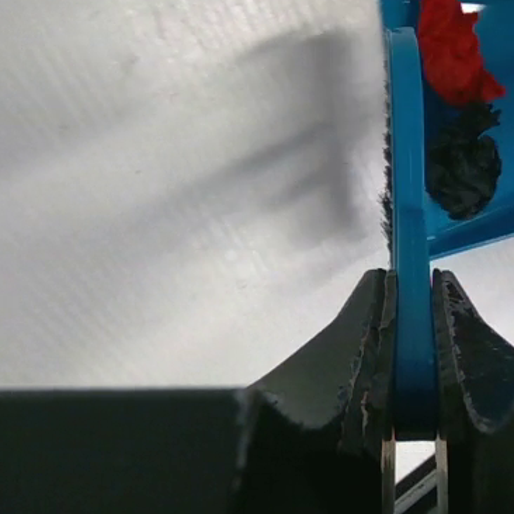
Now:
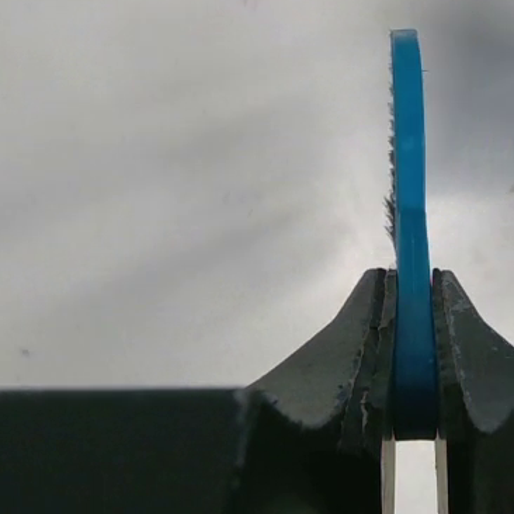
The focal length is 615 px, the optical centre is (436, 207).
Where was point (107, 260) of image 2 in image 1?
out of view
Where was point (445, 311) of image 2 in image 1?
on the gripper
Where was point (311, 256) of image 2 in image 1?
out of view
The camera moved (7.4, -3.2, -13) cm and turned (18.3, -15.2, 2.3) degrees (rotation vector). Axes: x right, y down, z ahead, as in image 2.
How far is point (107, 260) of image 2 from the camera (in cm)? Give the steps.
Match in image 1: out of view, so can't triangulate
Depth ≈ 34.3 cm
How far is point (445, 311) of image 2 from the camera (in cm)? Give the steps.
Match in image 1: it moves with the camera, so can't triangulate
Depth ≈ 11.3 cm
